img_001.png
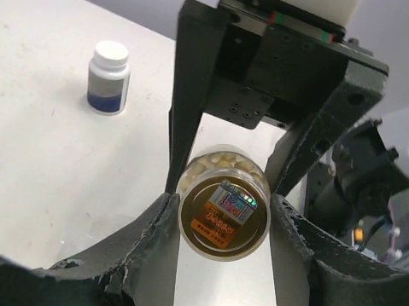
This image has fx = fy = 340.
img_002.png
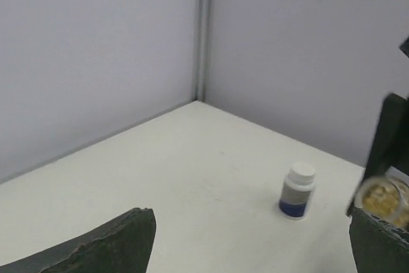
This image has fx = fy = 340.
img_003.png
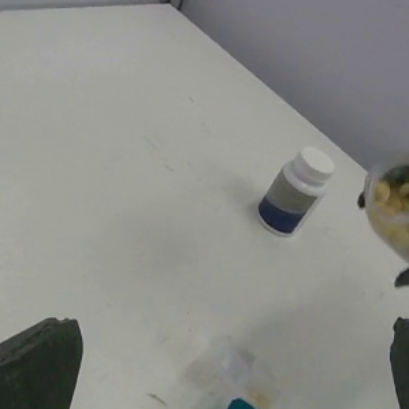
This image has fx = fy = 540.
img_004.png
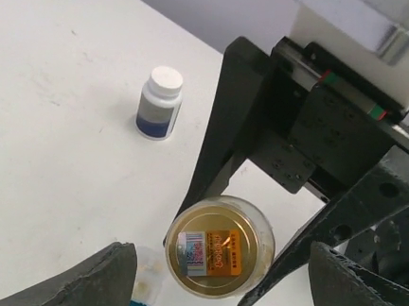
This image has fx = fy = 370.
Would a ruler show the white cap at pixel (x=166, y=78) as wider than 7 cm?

No.

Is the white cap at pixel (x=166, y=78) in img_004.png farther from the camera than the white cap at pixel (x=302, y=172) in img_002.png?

No.

